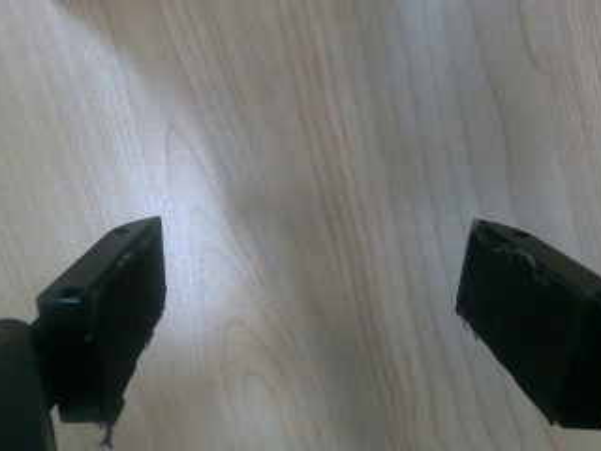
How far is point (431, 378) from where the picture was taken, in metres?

Approx. 0.162 m.

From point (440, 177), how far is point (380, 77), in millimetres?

Approx. 41 mm.

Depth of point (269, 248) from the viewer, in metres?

Approx. 0.152 m.

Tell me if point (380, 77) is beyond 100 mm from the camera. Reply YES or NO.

YES.

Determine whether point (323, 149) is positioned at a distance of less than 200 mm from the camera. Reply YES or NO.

YES.

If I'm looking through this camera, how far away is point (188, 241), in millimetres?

Approx. 151 mm.

